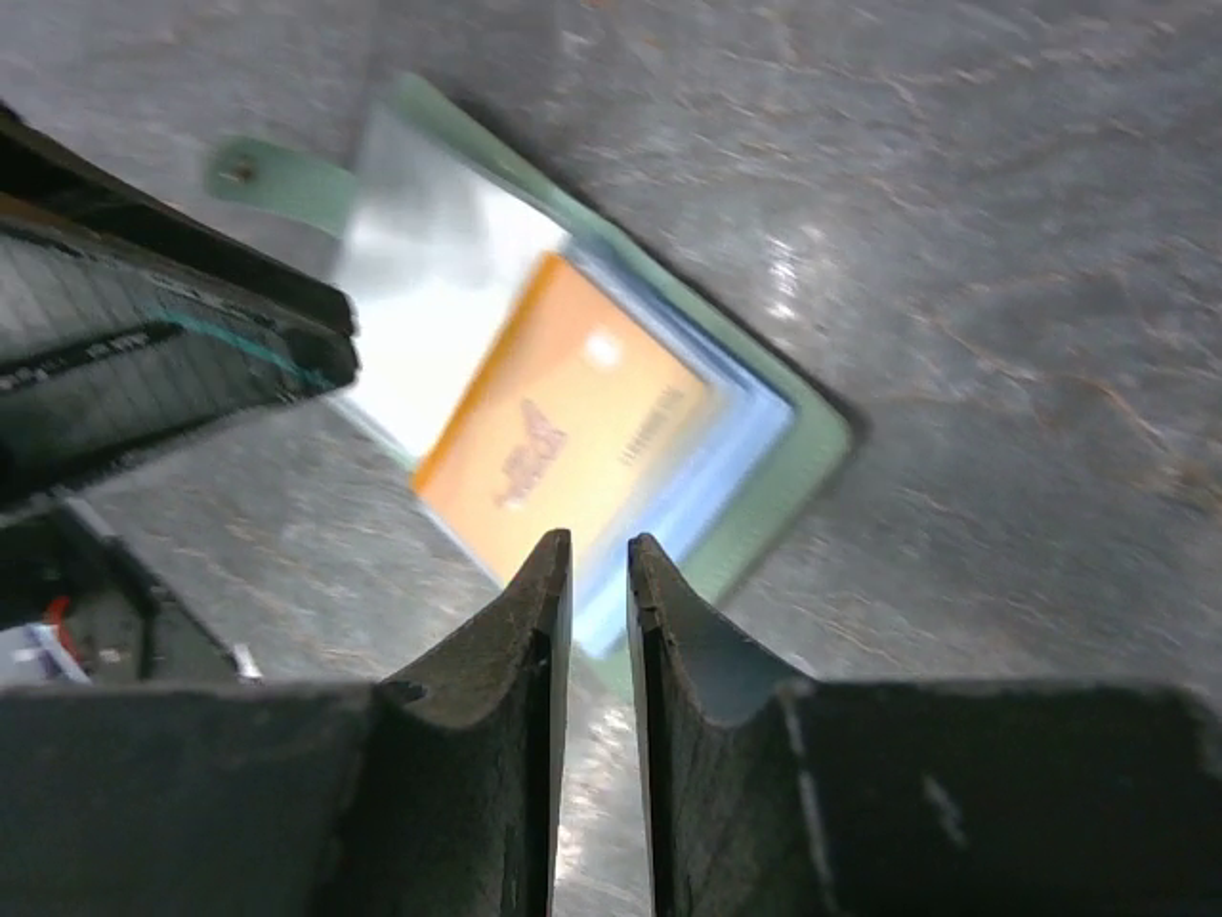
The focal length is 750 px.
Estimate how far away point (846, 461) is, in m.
0.170
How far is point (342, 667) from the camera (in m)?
0.295
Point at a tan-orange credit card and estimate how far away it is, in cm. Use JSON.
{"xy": [579, 405], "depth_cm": 19.0}
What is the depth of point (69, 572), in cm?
39.9
